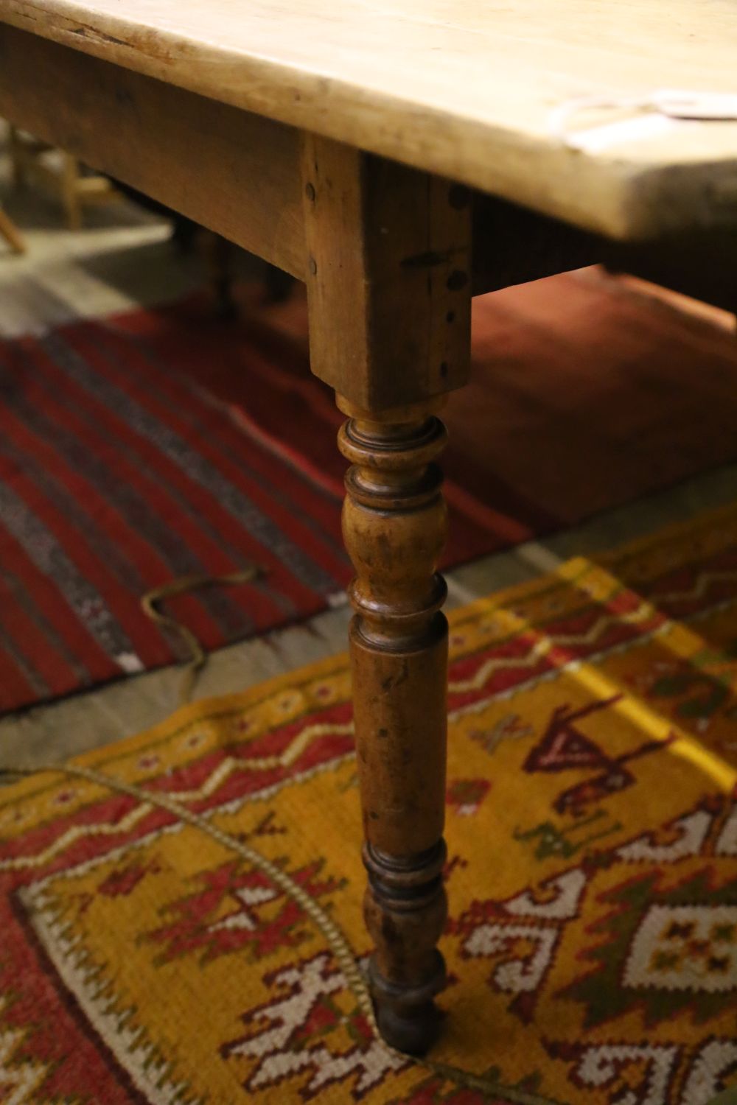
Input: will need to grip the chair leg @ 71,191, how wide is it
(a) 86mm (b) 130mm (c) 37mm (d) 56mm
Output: (c) 37mm
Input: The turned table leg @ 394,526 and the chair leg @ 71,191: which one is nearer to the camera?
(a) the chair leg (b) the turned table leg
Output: (b) the turned table leg
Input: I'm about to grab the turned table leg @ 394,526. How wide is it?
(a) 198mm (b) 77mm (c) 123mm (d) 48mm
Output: (b) 77mm
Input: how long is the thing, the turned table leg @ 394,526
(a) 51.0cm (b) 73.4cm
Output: (b) 73.4cm
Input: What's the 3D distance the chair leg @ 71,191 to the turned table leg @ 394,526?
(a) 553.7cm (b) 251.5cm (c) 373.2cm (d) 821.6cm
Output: (b) 251.5cm
